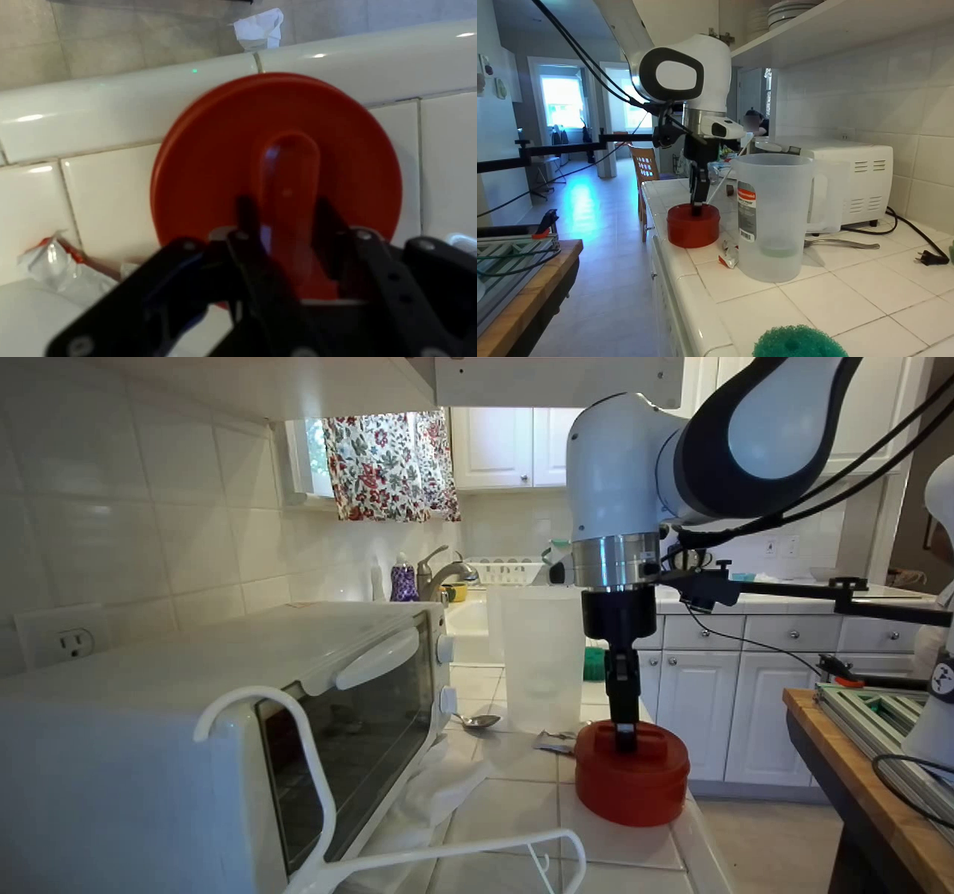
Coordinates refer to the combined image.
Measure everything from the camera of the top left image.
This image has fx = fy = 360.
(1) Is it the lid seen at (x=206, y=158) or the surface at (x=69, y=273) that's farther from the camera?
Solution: The surface at (x=69, y=273).
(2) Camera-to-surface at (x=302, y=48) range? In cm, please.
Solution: 21.7 cm.
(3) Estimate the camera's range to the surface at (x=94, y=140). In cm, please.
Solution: 21.3 cm.
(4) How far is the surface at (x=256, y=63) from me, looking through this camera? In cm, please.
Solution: 21.3 cm.
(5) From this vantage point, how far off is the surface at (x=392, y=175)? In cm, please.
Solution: 17.3 cm.
